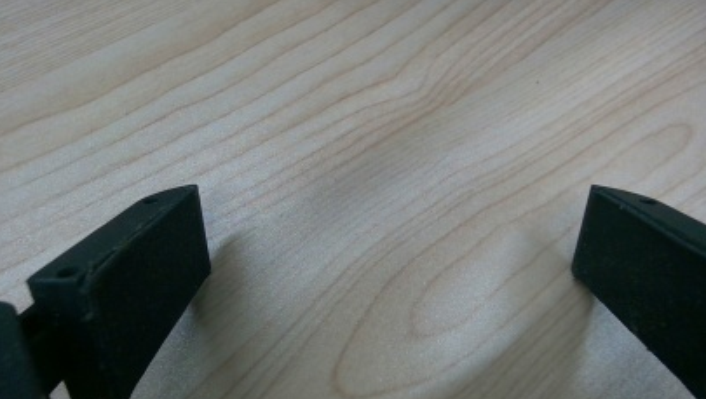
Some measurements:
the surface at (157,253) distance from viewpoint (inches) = 3
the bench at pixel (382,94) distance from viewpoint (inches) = 5
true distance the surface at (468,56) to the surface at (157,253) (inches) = 4
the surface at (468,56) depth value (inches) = 5
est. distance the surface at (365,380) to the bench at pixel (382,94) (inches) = 3
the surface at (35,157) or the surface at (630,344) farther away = surface at (35,157)
